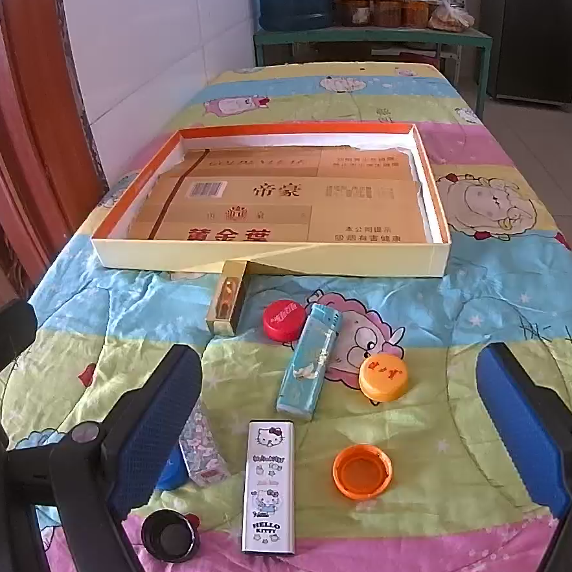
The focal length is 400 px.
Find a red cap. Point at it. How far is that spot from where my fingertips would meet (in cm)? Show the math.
Where the fingertips would meet: pixel (346, 348), depth ~ 12.9 cm
Red cap: pixel (282, 317), depth ~ 26.3 cm
Ahead = object depth - fingertip depth = 26.3 - 12.9 = 13.4 cm
Right of the fingertips ~ -4.2 cm
Down from the fingertips ~ 1.7 cm
Total distance = sqrt(ahead**2 + right**2 + down**2) = sqrt(13.4**2 + (-4.2)**2 + 1.7**2) = 14.1 cm
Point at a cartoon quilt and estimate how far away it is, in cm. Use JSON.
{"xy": [444, 551], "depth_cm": 14.9}
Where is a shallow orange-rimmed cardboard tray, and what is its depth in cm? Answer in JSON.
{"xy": [168, 183], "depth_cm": 40.7}
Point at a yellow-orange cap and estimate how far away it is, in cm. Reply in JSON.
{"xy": [383, 373], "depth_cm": 22.9}
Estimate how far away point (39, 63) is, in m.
0.298
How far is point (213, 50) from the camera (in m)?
0.833
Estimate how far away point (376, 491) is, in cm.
17.2
